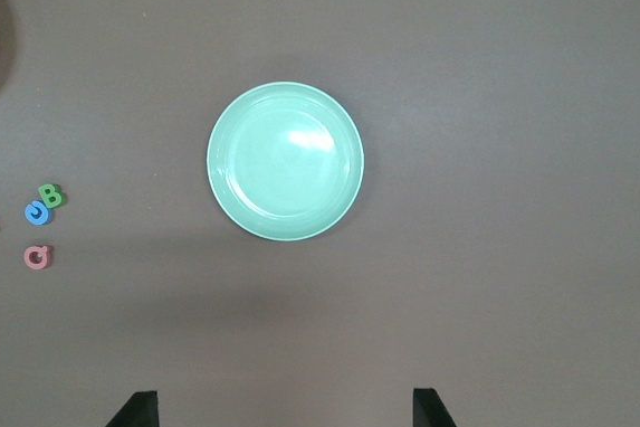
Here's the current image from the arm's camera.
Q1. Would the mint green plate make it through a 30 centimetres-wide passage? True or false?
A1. true

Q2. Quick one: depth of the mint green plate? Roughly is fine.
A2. Somewhere near 56 centimetres.

